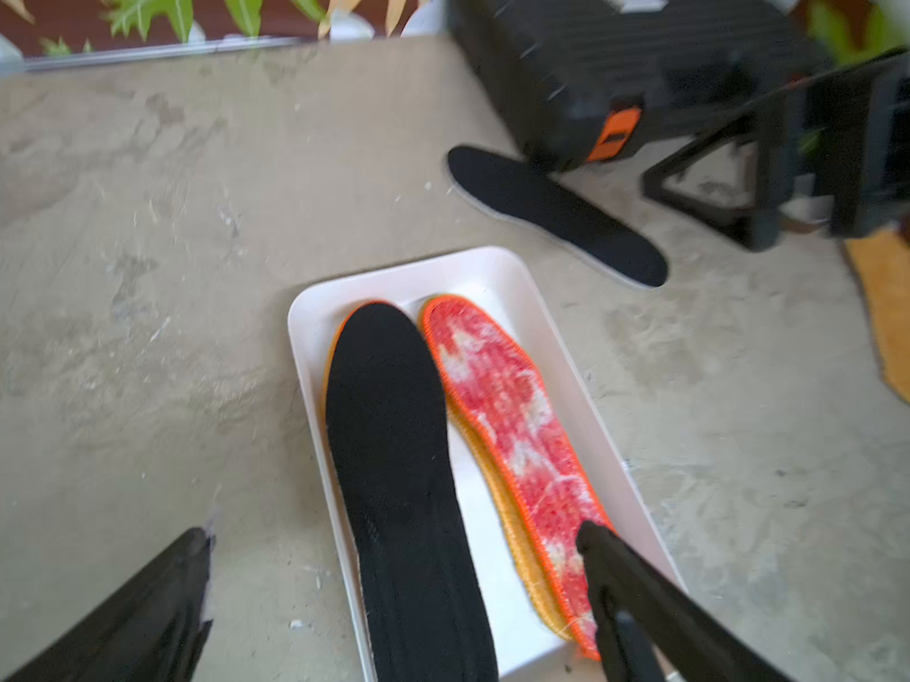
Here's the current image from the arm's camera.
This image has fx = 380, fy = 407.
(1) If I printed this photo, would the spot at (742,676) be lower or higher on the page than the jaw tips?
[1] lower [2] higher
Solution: 1
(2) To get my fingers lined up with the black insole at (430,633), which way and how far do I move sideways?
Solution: Right 1.6 cm
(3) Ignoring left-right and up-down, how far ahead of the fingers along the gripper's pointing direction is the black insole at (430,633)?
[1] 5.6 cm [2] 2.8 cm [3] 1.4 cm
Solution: 1
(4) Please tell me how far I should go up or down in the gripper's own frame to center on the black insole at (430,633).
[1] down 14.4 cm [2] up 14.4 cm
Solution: 1
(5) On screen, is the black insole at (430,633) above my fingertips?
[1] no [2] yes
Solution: 1
